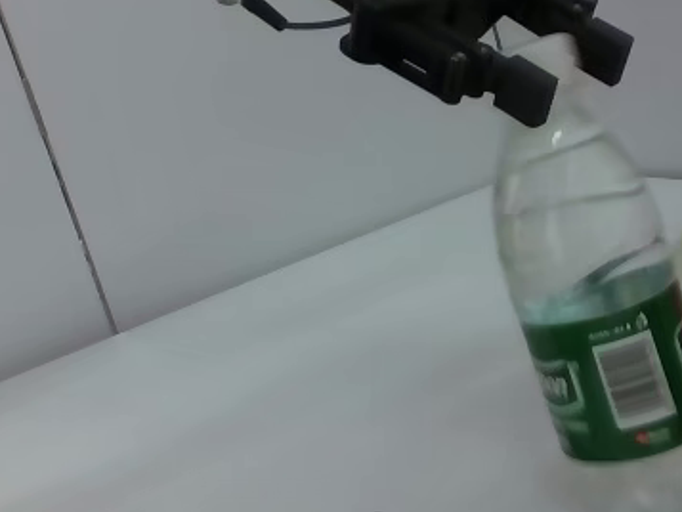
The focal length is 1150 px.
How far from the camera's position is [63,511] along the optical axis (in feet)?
2.009

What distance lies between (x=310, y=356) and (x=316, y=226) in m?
0.273

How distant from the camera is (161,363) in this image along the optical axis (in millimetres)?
813

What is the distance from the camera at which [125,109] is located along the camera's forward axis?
0.913 m

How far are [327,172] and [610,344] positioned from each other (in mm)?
602

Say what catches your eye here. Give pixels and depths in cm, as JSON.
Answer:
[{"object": "upright bottle", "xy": [612, 337], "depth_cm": 40.4}]

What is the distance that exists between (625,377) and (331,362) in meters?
0.323

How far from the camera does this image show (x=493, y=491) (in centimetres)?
49.4

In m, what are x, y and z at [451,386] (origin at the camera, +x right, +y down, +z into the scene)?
(0.059, 0.069, 0.617)

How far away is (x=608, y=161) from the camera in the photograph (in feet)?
1.326

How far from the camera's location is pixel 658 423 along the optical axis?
1.341 ft

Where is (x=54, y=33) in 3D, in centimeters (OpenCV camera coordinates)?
(-21.9, -17.1, 88.3)

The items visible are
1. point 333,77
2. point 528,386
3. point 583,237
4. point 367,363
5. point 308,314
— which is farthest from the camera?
point 333,77

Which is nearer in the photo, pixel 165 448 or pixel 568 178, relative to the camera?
pixel 568 178

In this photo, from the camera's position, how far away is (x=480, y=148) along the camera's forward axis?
104.3 centimetres

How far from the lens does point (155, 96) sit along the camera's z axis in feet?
3.021

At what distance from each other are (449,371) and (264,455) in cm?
11.2

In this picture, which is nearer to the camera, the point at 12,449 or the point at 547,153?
the point at 547,153
